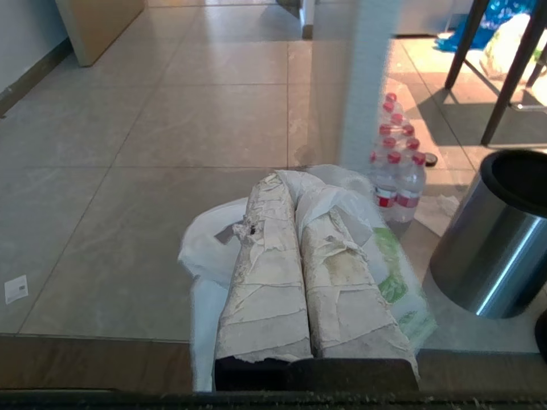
Operator: Which lies at a shorter distance from the camera: the steel bin at [515, 233] or the stool at [515, 62]?
Robot: steel bin
Operator: pixel [420, 114] or pixel [132, 290] nearer to camera
Robot: pixel [132, 290]
Operator: Which is nearer to the camera, would you say: pixel [195, 62] or pixel [177, 97]?
Robot: pixel [177, 97]
Operator: Please determine whether pixel [511, 90] is closer to the camera than pixel [48, 76]. True or false?
Robot: true
